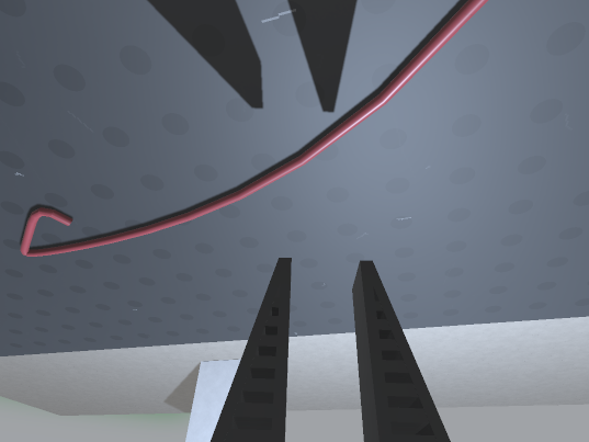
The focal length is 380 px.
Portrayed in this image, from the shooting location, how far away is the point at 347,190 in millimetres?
172

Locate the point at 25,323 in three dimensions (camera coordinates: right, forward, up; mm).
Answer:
(-216, 308, -82)

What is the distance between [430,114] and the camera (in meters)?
0.139

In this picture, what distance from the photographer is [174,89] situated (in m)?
0.135

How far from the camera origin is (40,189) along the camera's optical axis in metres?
0.180

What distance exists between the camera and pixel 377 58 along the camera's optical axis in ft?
0.405

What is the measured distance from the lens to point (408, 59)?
0.404ft

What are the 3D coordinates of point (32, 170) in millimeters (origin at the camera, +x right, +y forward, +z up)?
(-117, 171, 23)

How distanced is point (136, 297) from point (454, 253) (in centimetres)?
20.7

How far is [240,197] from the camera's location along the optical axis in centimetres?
17.3

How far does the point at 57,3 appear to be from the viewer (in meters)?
0.114

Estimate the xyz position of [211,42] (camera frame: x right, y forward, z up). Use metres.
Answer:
(-0.027, 0.121, 0.057)

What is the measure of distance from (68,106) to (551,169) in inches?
7.59

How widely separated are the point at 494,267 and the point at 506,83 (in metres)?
0.121

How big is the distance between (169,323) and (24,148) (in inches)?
6.88

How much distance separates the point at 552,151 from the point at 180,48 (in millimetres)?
144

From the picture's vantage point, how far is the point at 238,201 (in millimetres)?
181
